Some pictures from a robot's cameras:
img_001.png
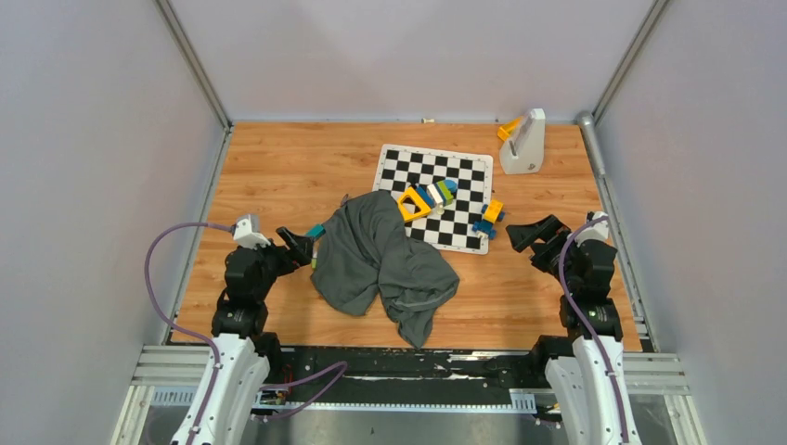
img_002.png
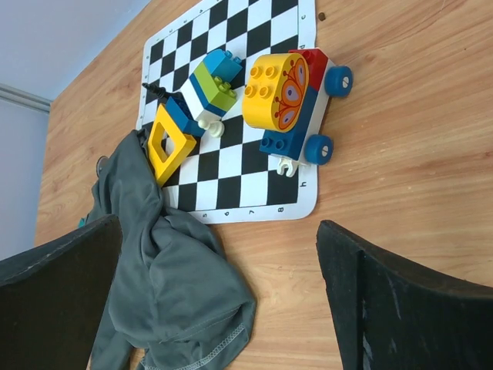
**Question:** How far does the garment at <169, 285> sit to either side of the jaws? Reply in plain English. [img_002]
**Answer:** I'd say 6.2 cm to the left.

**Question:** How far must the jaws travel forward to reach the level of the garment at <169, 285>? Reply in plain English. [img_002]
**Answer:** 6.4 cm ahead.

